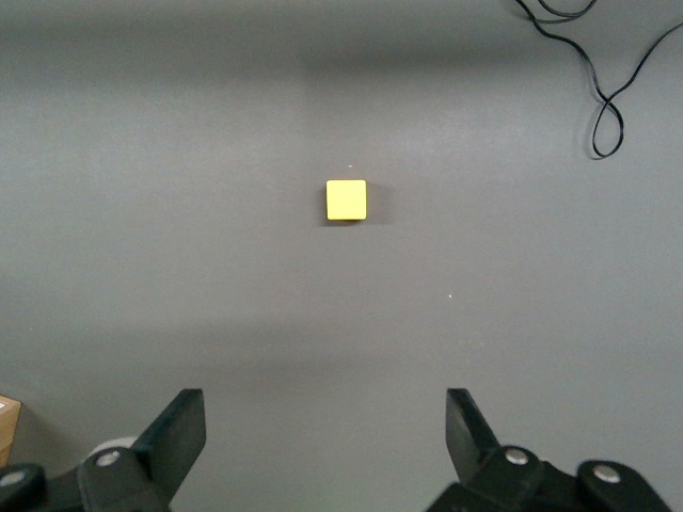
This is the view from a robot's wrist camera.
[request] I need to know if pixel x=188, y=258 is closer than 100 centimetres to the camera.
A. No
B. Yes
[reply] B
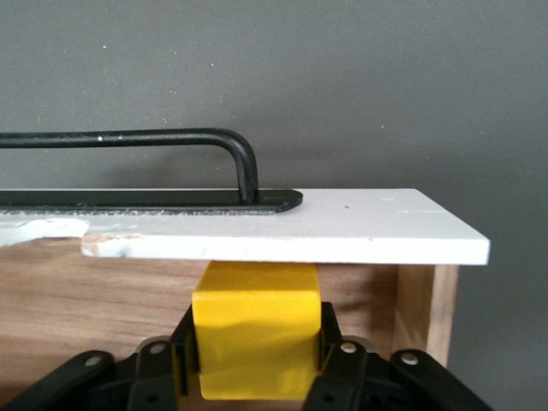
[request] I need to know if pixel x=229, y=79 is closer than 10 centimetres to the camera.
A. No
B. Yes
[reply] A
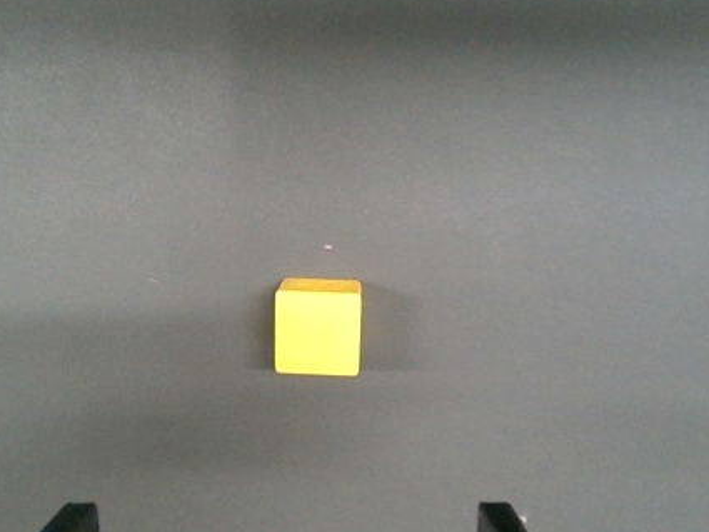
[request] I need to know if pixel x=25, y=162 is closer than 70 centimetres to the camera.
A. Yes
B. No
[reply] A
